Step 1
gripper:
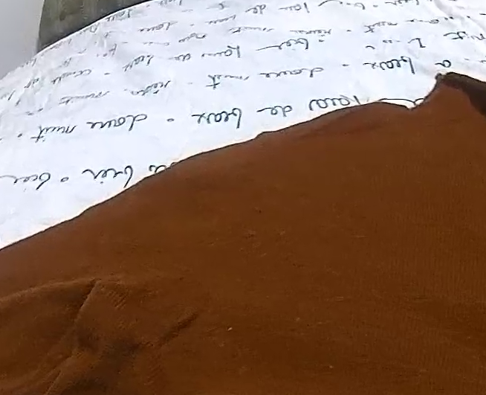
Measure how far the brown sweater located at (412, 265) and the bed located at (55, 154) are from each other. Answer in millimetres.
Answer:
269
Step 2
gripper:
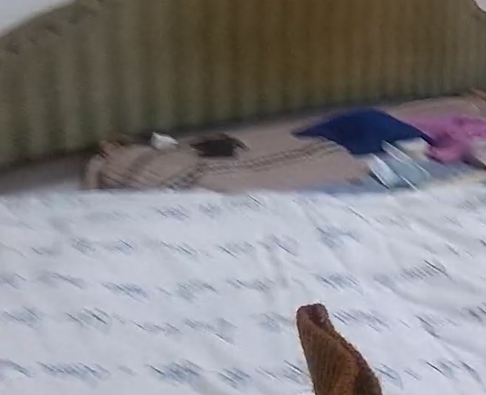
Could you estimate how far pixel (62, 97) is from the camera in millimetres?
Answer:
1160
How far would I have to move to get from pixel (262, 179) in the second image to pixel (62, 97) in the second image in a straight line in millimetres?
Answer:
502
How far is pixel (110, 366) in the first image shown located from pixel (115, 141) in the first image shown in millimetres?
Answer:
221
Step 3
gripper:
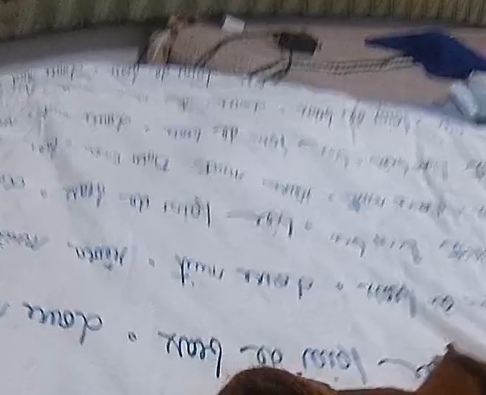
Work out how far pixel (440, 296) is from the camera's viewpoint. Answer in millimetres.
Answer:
373
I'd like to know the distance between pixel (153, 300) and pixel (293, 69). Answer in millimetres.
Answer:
721
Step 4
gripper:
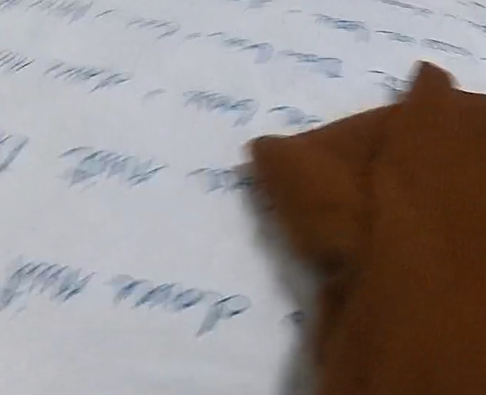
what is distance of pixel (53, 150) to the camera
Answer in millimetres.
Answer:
248
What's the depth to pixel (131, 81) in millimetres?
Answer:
295
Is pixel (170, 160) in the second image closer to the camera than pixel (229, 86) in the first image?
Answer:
no
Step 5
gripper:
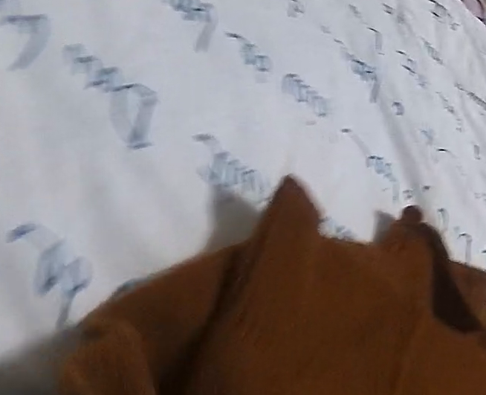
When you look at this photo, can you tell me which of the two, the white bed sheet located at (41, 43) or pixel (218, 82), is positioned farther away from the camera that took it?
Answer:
pixel (218, 82)
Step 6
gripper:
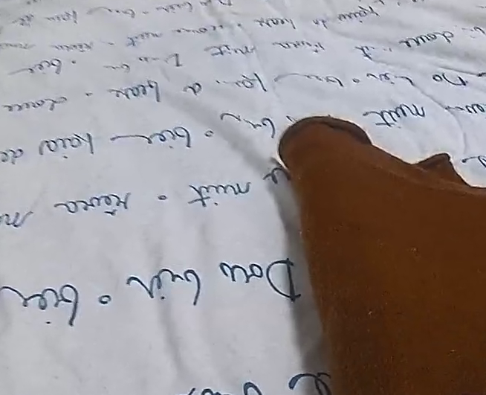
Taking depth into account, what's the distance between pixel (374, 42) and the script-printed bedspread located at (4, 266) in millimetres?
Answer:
374
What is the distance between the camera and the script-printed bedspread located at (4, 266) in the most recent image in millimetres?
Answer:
259
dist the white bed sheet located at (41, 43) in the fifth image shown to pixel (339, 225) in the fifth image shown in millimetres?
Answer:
148
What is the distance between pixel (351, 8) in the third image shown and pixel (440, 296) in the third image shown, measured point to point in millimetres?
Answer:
1202
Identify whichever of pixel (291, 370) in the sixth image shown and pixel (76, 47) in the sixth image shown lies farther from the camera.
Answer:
pixel (76, 47) in the sixth image shown
